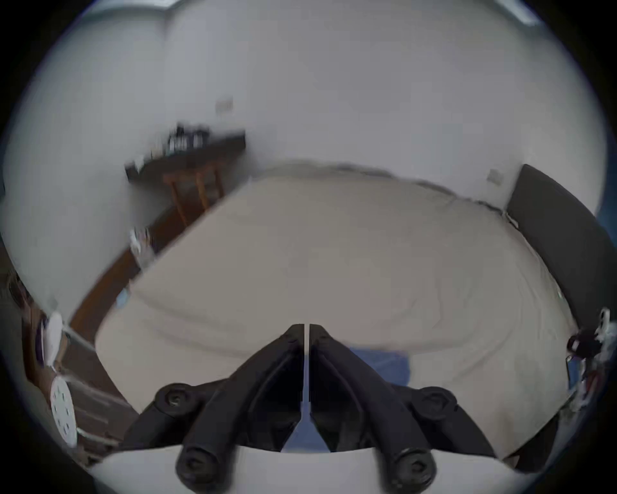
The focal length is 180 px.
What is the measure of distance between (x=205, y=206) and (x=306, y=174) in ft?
2.166

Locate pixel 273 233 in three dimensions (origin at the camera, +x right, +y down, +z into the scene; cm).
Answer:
(-12.2, -5.0, 61.7)

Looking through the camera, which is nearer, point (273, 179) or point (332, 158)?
point (273, 179)

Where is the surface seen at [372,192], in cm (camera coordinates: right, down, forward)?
(34.1, -29.5, 91.8)

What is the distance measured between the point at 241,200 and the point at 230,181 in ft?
2.819

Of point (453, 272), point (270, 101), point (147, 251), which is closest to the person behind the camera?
point (453, 272)

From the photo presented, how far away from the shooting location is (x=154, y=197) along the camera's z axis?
131.6cm

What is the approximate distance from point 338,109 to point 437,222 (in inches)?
35.89

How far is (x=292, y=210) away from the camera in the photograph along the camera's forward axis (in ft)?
2.433

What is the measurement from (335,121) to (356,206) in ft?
2.272

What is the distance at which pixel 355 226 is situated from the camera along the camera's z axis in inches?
25.74

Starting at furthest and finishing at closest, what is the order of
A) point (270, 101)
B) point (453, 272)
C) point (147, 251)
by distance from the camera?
point (270, 101), point (147, 251), point (453, 272)

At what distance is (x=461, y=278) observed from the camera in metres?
0.452

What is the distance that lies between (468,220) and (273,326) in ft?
3.668

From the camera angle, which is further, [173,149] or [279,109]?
[279,109]

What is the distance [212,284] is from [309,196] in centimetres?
59.6

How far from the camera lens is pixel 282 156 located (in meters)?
1.257

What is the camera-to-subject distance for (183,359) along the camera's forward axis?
0.906ft

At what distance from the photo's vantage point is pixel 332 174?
3.659 ft

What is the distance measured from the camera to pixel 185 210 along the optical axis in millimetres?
1239

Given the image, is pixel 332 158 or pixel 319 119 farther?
pixel 332 158

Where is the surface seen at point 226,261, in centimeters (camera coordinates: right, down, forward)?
(-24.6, 4.0, 50.7)

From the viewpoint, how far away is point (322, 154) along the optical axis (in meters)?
1.182
